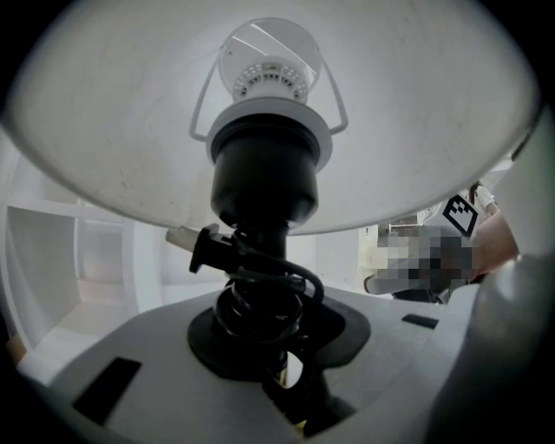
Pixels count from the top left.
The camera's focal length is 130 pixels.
The picture puts point (358, 247) at a depth of 53.0 cm.
From the lens, point (359, 290) is about 49.9 cm away.
A straight line from point (382, 261) to point (166, 274) would be 136.7 cm long.
Measured from the camera, point (305, 262) is 65.0 cm away.
The estimated depth of point (323, 262) from the camera is 65.6 cm.
The camera is separated from point (166, 274) by 28.6 cm.
The depth of point (338, 245) is 60.1 cm.
